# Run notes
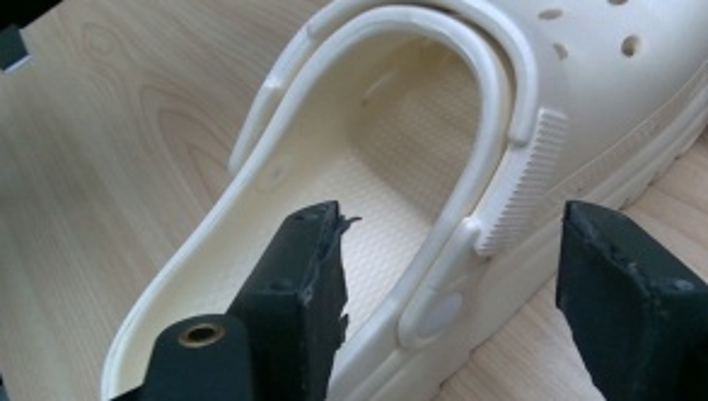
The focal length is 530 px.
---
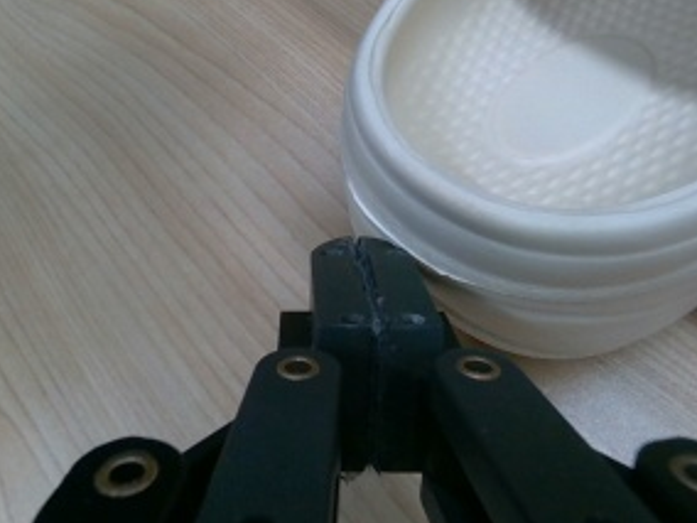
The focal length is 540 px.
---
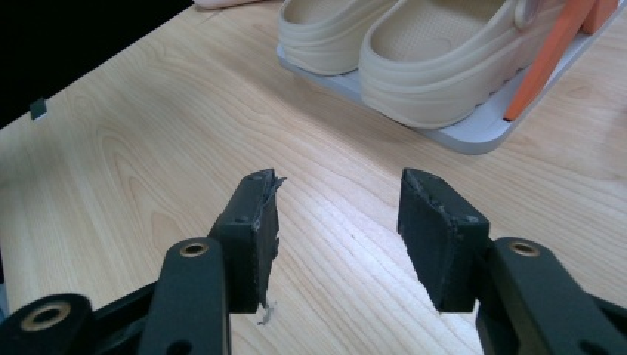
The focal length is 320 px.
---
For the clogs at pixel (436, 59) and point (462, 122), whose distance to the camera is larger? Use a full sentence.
Seen from the camera, of the clogs at pixel (436, 59) and point (462, 122) the further one is point (462, 122).
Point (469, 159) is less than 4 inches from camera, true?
nope
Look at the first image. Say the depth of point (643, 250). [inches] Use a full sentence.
Point (643, 250) lies at roughly 3.0 inches from the camera.
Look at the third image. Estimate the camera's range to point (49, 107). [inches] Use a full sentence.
The range from the camera to point (49, 107) is 16.7 inches.
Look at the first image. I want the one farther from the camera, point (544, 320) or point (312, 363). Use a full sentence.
Comparing how far point (544, 320) and point (312, 363) are from the camera, the farther is point (544, 320).
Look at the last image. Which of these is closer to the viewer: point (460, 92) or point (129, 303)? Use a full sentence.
When point (460, 92) and point (129, 303) are compared by distance to the camera, the closer is point (129, 303).
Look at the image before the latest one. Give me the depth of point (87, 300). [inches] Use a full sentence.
Point (87, 300) is at a depth of 6.3 inches.
